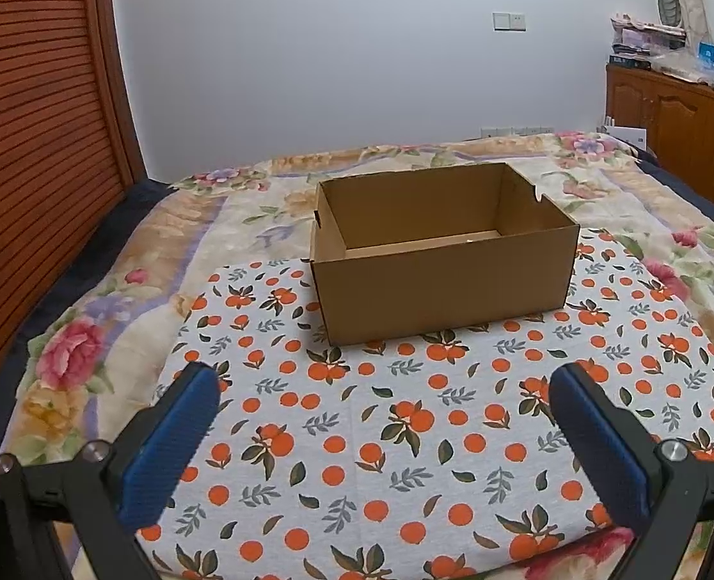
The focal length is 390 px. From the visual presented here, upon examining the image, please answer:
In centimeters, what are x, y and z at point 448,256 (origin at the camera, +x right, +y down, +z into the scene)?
(9.5, -3.5, 40.3)

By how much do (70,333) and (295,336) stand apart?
0.339 m

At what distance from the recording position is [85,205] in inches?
28.89

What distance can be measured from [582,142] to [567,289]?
0.870 m

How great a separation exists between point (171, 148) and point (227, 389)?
1.832m

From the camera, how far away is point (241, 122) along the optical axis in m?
1.779

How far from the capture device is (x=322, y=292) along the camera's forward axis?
42.3 centimetres

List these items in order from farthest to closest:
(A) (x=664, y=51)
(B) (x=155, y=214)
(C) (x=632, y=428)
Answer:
1. (A) (x=664, y=51)
2. (B) (x=155, y=214)
3. (C) (x=632, y=428)

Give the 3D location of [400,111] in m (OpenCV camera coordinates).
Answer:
(0.208, -0.873, 1.783)

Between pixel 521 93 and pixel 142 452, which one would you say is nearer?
pixel 142 452

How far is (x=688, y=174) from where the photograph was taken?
47.03 inches

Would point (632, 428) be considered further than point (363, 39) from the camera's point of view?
No

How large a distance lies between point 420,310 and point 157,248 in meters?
0.527

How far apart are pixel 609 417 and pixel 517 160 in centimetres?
107.1

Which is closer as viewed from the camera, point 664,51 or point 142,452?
point 142,452

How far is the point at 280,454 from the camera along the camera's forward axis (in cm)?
35.6

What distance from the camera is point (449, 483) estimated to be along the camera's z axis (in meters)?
0.312

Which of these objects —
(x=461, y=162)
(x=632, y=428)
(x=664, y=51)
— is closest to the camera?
(x=632, y=428)

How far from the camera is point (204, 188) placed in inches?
40.15

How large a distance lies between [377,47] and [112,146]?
51.63 inches

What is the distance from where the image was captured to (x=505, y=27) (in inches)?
59.47

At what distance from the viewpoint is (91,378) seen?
0.419 meters

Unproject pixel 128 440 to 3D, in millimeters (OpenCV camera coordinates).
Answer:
(-54, 36, 76)
